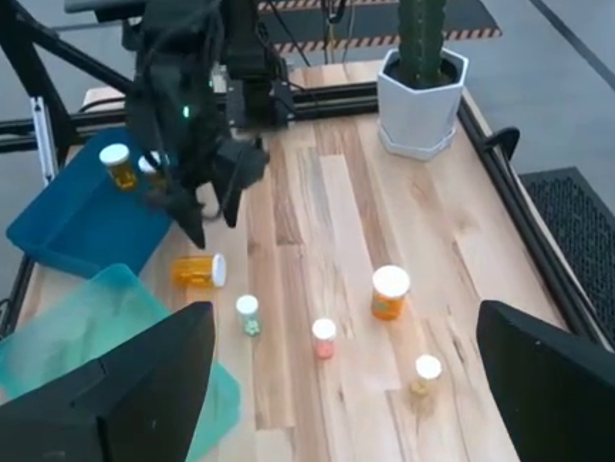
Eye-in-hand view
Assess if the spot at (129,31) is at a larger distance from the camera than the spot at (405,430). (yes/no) yes
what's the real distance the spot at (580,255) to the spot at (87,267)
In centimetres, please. 97.4cm
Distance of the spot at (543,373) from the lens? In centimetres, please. 7.8cm
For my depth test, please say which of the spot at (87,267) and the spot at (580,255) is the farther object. the spot at (580,255)
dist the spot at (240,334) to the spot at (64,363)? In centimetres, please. 22.9cm
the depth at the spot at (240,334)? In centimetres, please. 60.2cm
